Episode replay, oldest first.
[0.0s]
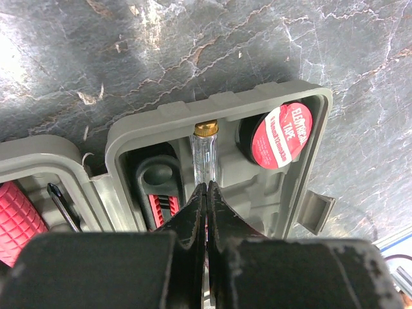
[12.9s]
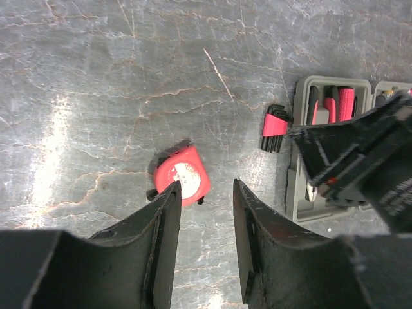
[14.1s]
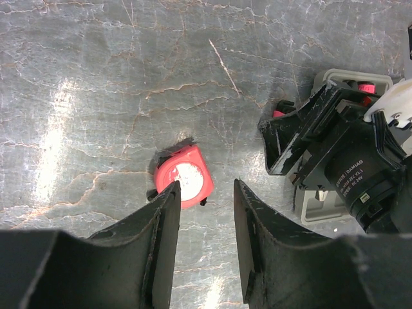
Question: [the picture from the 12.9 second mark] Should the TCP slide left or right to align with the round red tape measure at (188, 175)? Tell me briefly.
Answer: Left, that's it.

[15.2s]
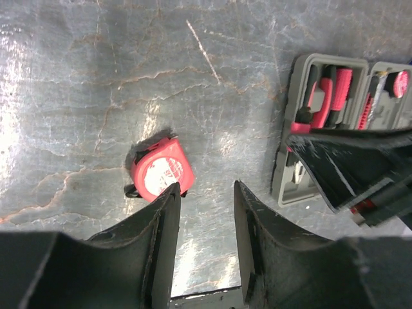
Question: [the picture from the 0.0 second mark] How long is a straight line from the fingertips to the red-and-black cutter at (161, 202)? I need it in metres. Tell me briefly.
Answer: 0.028 meters.

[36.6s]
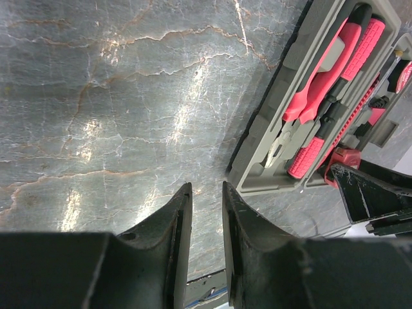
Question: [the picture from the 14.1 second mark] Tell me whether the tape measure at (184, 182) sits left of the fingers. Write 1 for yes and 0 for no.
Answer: 1

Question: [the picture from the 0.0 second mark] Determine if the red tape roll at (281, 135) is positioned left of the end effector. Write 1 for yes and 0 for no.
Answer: 0

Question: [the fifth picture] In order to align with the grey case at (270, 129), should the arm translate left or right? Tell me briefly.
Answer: For the grey case at (270, 129), it's right.

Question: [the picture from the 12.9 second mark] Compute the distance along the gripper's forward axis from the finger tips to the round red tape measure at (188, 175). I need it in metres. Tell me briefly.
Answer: Something like 0.082 meters.

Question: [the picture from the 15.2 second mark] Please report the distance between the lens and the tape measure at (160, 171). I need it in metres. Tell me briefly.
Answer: It's 0.247 meters away.

